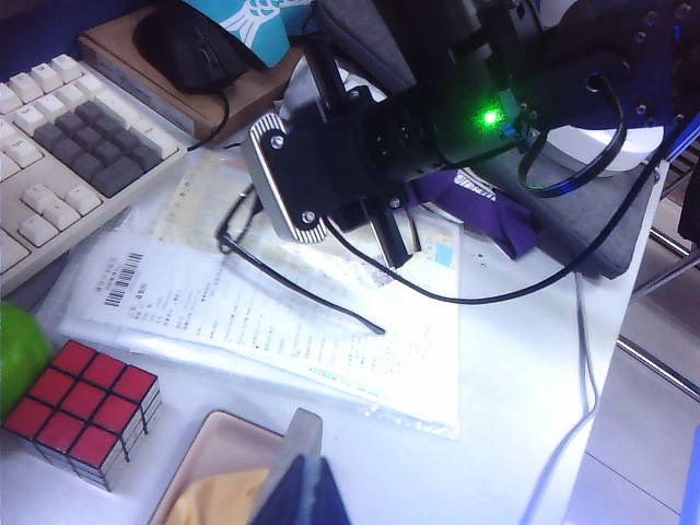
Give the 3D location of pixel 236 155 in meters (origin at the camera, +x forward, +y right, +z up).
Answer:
(0.481, -0.119, 0.104)

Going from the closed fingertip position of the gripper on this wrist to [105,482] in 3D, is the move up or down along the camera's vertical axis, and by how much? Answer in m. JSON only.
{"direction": "down", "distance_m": 0.090}

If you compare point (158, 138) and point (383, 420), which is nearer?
point (383, 420)

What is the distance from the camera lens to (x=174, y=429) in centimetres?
33.4

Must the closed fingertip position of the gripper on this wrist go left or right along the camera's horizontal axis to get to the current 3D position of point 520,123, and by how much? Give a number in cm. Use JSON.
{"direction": "right", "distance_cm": 9.6}

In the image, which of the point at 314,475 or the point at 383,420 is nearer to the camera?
the point at 314,475

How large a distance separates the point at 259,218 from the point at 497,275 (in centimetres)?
23.3

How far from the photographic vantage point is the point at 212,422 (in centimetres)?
33.9

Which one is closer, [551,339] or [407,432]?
[407,432]

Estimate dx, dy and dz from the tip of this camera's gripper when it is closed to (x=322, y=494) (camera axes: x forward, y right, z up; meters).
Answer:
(-0.014, 0.003, 0.000)

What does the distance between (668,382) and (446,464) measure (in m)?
1.24

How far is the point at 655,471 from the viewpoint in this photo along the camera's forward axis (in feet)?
3.85

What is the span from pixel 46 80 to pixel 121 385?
27.2 cm

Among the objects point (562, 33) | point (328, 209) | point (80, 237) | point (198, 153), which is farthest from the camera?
point (198, 153)

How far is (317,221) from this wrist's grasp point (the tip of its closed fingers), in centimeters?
22.6

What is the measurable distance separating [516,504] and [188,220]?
34.0 centimetres

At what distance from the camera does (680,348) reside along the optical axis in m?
1.41

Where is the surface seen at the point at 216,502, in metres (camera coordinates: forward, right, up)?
(0.313, -0.090, -0.150)

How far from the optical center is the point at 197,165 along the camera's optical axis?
0.46 m

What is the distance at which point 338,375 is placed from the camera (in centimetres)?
37.9

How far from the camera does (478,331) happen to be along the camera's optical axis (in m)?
0.44

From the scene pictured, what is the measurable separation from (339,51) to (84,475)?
16.70 inches

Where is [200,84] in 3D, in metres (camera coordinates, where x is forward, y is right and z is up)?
(0.466, -0.149, 0.167)

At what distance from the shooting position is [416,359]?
40.4 centimetres

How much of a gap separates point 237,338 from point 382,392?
11.7cm

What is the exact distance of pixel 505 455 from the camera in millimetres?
384

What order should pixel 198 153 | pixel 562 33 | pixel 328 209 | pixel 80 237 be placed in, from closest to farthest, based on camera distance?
pixel 562 33, pixel 328 209, pixel 80 237, pixel 198 153
